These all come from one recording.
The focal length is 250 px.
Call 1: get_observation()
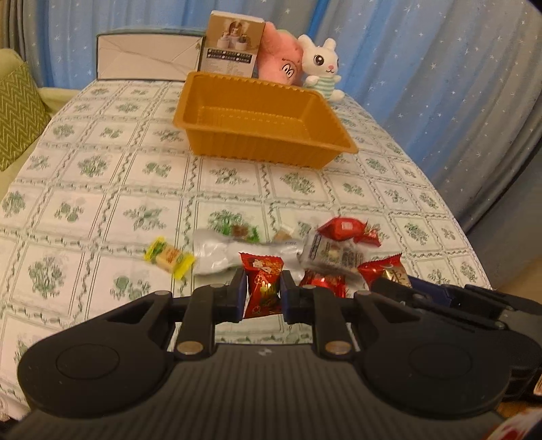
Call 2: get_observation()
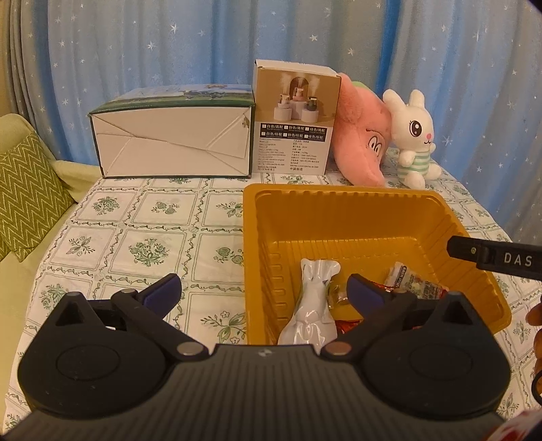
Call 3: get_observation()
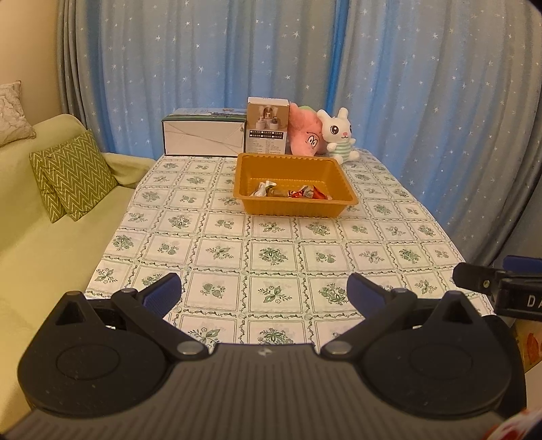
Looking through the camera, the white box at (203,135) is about 77.0 centimeters away.
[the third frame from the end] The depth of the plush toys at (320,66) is 55.3 centimeters.
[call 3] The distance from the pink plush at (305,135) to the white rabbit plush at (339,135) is 11.3 centimeters.
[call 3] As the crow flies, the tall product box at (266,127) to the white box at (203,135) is 20.6 centimeters.
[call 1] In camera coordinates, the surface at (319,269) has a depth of 26.5 centimeters.
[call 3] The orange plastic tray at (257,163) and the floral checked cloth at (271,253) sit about 29.6 centimeters from each other.
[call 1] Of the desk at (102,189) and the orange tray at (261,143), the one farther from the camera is the orange tray.
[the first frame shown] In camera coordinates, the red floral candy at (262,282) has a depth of 14.0 centimeters.
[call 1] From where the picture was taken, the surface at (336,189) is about 38.6 centimeters away.
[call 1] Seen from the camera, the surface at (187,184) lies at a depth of 31.6 centimeters.
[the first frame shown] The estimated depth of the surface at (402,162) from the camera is 52.8 centimeters.
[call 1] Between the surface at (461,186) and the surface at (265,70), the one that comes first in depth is the surface at (265,70).
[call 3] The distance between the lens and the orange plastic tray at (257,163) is 68.2 centimeters.
